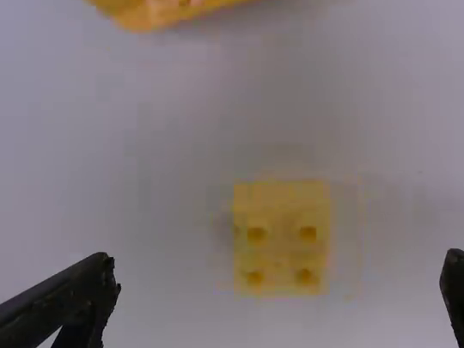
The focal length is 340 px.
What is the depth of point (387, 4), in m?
0.10
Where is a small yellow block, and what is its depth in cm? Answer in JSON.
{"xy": [281, 238], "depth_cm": 10.4}
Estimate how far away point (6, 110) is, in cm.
10.7
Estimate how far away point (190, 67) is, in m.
0.10
